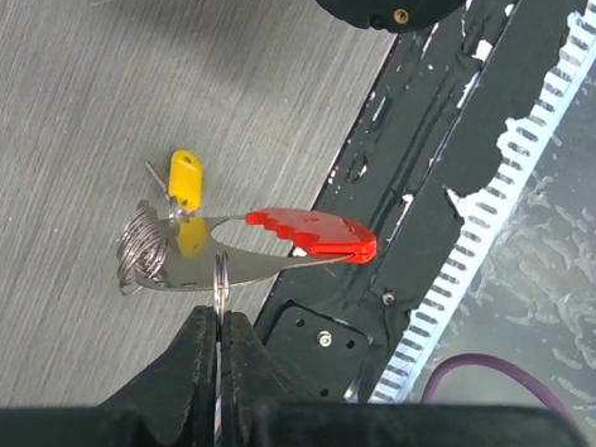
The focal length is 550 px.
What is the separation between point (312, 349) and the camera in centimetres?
38.8

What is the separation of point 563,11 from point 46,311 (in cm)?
39.4

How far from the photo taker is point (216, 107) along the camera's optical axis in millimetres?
350

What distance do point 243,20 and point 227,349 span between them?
0.283 meters

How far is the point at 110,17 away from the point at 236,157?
116mm

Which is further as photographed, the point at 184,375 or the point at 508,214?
the point at 508,214

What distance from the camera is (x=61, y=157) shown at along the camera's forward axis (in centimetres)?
33.5

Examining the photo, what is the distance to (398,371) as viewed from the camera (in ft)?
1.333

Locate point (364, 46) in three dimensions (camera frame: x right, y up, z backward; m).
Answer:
(0.041, 0.113, -0.364)

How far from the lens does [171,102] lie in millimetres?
344

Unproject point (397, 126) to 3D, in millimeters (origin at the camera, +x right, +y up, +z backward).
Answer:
(64, 64, -377)

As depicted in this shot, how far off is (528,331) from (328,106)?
222mm

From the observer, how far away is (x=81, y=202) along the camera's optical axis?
34.2 centimetres

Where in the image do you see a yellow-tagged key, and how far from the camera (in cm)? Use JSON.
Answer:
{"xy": [186, 178], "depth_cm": 33.8}

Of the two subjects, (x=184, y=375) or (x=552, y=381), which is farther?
(x=552, y=381)

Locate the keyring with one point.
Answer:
(220, 274)

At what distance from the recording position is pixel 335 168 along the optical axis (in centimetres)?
37.3

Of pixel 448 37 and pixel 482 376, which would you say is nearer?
pixel 448 37

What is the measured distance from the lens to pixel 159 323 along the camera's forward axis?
1.202 feet
